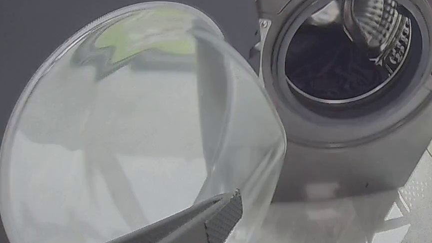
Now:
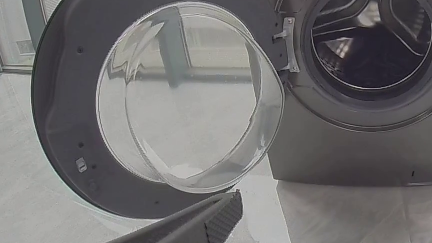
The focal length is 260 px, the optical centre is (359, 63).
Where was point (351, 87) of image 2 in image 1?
[313, 100]
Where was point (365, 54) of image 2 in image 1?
[324, 60]
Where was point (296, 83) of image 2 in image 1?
hidden
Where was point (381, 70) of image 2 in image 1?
[343, 80]
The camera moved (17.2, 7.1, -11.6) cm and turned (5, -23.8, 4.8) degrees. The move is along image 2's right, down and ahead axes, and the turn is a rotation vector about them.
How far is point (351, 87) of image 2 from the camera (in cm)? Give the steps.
In image 1: (313, 100)
Lens distortion: small
Corrected for the turn = (313, 100) rotated by (-5, 23.8, -4.8) degrees = (427, 124)
Shift in x = 427 - 351 = 76 px
Pixels from centre = 427 - 359 = 68 px
Depth = (focal length × move right - pixels from centre × move ahead) / shift = (260 × 17.2 - 68 × (-11.6)) / 76 = (4472 - (-788.8)) / 76 = 5260.8 / 76 = 69.2 cm
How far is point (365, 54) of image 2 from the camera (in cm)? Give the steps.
In image 1: (324, 60)
Lens distortion: small
Corrected for the turn = (324, 60) rotated by (-5, 23.8, -4.8) degrees = (435, 82)
Shift in x = 435 - 365 = 70 px
Pixels from centre = 435 - 359 = 76 px
Depth = (focal length × move right - pixels from centre × move ahead) / shift = (260 × 17.2 - 76 × (-11.6)) / 70 = (4472 - (-881.6)) / 70 = 5353.6 / 70 = 76.5 cm
